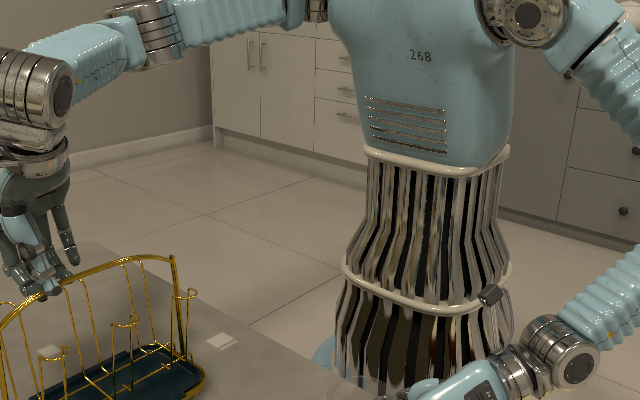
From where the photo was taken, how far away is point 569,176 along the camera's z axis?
236.0 cm

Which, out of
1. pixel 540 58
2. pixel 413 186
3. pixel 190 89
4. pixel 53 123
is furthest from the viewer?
pixel 190 89

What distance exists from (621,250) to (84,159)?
266.5cm

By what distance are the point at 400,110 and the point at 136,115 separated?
2722 millimetres

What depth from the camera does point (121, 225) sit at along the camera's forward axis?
8.112ft

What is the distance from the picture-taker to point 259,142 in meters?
3.407

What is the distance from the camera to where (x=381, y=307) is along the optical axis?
1.048m

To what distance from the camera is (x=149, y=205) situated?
2695 mm

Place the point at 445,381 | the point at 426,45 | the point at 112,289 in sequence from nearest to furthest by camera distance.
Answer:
1. the point at 445,381
2. the point at 426,45
3. the point at 112,289

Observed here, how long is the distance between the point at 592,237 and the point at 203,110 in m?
2.406

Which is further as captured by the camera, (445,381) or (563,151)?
(563,151)

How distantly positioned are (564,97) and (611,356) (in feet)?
3.493

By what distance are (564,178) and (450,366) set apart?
1.616 meters

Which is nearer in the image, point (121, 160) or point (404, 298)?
point (404, 298)

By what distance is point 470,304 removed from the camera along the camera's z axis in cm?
98.8

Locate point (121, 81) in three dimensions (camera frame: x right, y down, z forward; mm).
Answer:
(-1106, -660, 3225)

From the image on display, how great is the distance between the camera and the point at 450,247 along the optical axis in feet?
3.210

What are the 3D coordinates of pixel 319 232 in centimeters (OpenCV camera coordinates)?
(-0.2, 13.8, 245.3)

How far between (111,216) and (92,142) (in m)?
0.802

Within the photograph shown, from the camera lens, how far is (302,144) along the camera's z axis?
3.094 meters

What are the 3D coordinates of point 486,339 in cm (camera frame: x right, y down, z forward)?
(30.0, 25.1, 104.3)

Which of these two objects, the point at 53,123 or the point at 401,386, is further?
the point at 401,386

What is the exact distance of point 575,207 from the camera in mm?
2377
